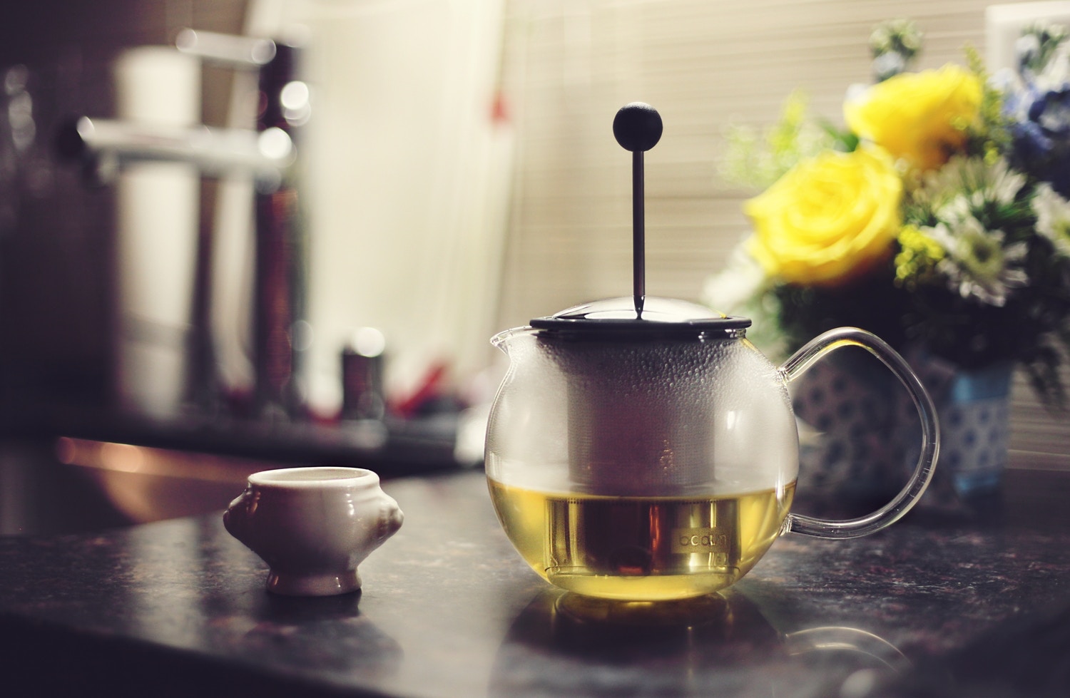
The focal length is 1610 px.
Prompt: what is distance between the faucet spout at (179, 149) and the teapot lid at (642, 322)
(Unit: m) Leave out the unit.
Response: 0.704

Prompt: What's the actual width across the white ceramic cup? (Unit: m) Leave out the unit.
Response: 0.074

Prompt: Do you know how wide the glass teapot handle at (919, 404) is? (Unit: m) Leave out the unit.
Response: 0.069

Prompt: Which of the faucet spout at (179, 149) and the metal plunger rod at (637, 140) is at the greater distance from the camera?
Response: faucet spout

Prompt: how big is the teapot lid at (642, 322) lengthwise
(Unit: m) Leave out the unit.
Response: 0.090

